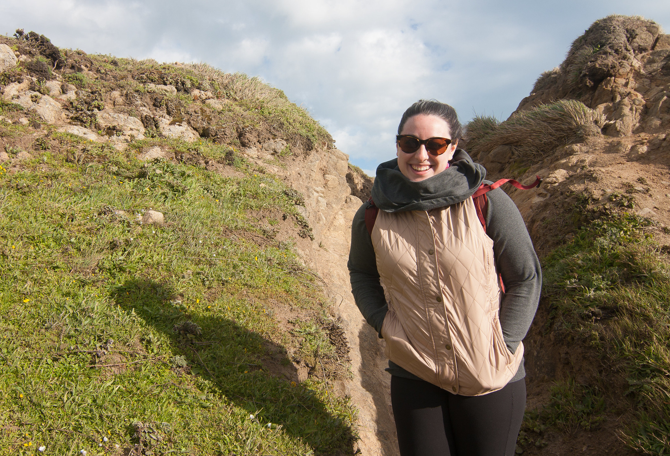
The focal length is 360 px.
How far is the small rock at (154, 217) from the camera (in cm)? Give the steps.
Opposite edges: (142, 218), (164, 219)
Actual span ≈ 29.0 cm
Apparent span = sqrt((164 - 142)^2 + (219 - 218)^2) = 22 px
Depth = focal length * actual span / apparent span = 360 * 29.0 / 22 = 474.5 cm
